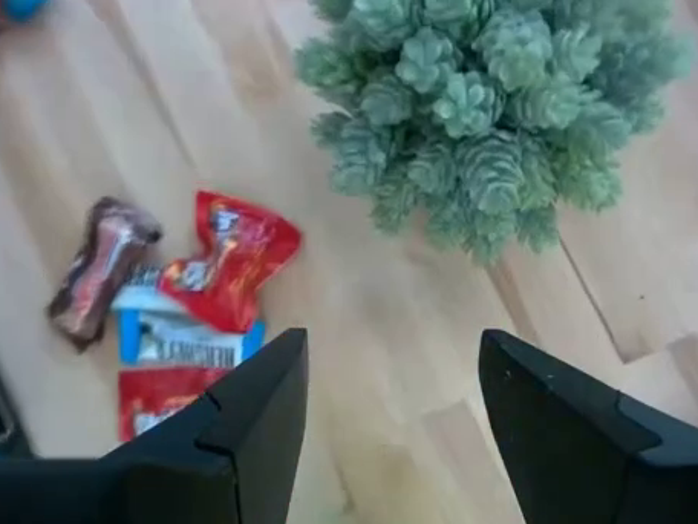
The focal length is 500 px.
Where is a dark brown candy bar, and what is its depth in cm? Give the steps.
Position in the image: (123, 230)
Edge pixels: (62, 331), (135, 207)
Size in the image = √((135 - 62)² + (331 - 207)²) = 144 px
True size ≈ 8.8 cm
Distance from the camera = focal length · true size / size in the image = 500 · 8.8 / 144 = 30.6 cm
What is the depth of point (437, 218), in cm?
21.0
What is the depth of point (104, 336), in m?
0.323
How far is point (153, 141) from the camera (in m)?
0.320
